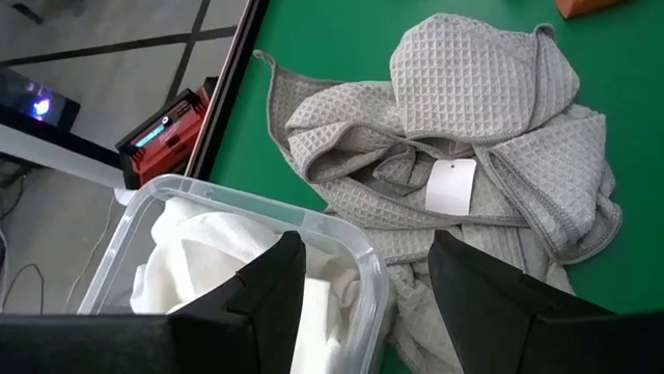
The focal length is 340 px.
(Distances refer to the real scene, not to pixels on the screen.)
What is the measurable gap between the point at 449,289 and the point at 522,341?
0.094 feet

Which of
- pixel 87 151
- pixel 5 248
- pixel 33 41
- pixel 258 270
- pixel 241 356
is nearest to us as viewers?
pixel 241 356

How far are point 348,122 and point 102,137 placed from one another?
2.323m

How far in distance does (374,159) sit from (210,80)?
42.79 inches

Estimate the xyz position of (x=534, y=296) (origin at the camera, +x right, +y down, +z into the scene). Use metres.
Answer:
(0.038, 0.020, 0.064)

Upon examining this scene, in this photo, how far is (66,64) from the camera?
2.531 m

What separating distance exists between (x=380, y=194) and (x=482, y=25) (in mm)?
164

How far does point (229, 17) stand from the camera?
1966mm

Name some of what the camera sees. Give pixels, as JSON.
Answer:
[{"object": "clear bin", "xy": [342, 234]}]

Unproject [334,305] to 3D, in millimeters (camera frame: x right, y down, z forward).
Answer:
(0, 54, 157)

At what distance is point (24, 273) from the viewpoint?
196.1 centimetres

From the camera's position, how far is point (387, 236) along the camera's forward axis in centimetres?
28.6

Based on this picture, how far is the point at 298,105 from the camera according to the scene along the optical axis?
0.343 meters

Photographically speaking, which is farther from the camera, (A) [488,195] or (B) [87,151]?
(B) [87,151]

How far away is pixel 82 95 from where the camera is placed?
2.313m

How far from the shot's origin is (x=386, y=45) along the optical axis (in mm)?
385

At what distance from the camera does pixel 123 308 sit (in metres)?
0.234

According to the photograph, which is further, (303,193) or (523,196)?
(303,193)
